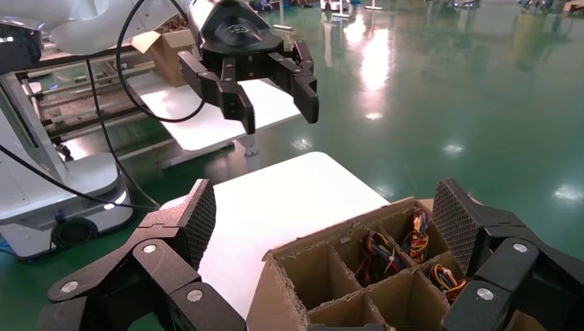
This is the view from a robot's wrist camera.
- From where this photo was taken, how far away is point (214, 1) in cm? Roughly is fine.
- 37 centimeters.
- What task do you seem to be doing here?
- Picking or sorting wire bundles in a divided box.
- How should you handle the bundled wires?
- Grip gently, and avoid snagging or pulling them.
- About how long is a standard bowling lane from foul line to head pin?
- About 18 metres (60 feet).
- Need depth of the box at pixel (275, 310) from the camera. Give it in cm. Roughly is fine.
- 44 centimeters.
- Depth of point (320, 235) from the viewer in cm? Roughly is fine.
- 50 centimeters.
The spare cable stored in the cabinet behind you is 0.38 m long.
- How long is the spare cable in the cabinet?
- The spare cable is 0.38 m long.
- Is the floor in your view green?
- Yes, the floor is green.
- Let me know the depth of point (383, 240). Give it in cm. Roughly is fine.
- 47 centimeters.
